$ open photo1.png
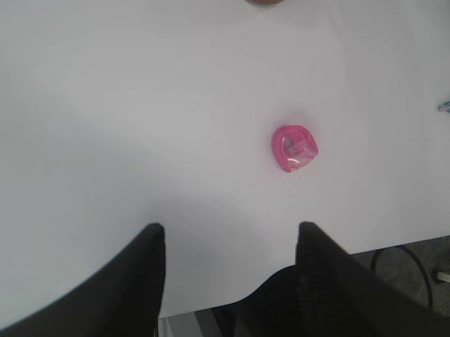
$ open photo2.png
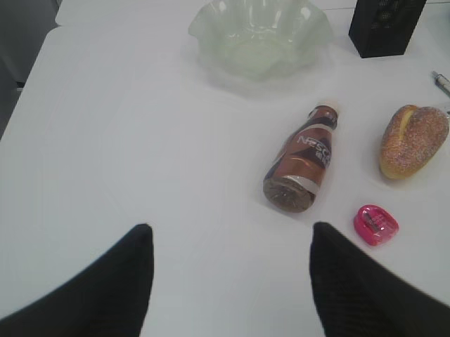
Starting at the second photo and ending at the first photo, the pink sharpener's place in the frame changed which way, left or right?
Left

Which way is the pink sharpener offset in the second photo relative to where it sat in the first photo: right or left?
Right

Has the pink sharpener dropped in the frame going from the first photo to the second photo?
Yes

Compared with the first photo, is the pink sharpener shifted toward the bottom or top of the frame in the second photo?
Bottom

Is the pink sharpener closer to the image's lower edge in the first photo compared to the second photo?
No

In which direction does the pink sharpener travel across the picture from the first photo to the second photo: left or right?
Right

